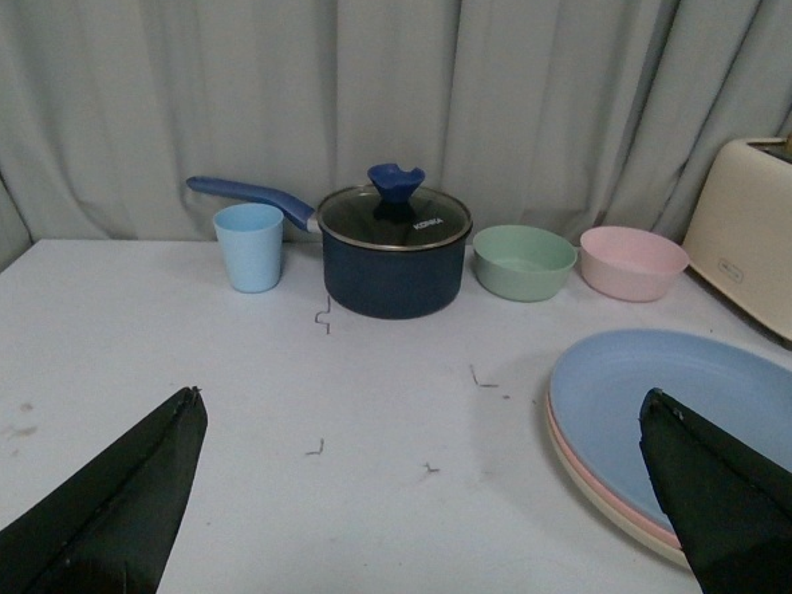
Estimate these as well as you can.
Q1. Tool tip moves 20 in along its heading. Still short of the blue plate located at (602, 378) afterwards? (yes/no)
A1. no

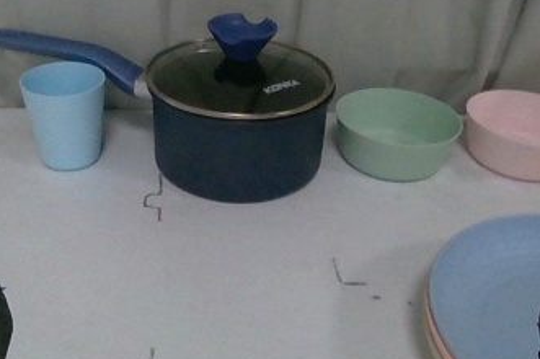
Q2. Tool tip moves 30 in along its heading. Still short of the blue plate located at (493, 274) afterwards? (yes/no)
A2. no

